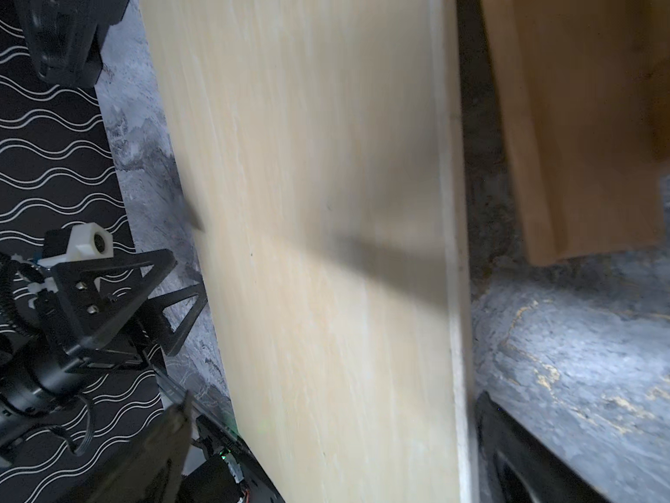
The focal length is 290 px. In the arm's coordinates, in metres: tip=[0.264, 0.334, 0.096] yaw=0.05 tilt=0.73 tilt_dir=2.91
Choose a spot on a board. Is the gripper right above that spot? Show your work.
Board: pixel (311, 94)
Spot straight below the gripper: (393, 367)
Gap right in the image: about -0.043 m
Gap up in the image: about 0.101 m
Image right, in the arm's axes = (cos(yaw), sin(yaw)) = (cos(0.05), sin(0.05)) = (0.999, 0.050)
Image up, in the arm's axes = (-sin(yaw), cos(yaw)) = (-0.050, 0.999)
Move = gap right * image right + gap up * image up = -0.043 * (0.999, 0.050) + 0.101 * (-0.050, 0.999) = (-0.048, 0.099) m
Target = tip + move = (0.264, 0.334) + (-0.048, 0.099) = (0.216, 0.433) m
Length of the move = sqrt((-0.048)^2 + 0.099^2) = 0.110 m
Lined up (within 0.02 m)? 0.110 >= 0.02, so no
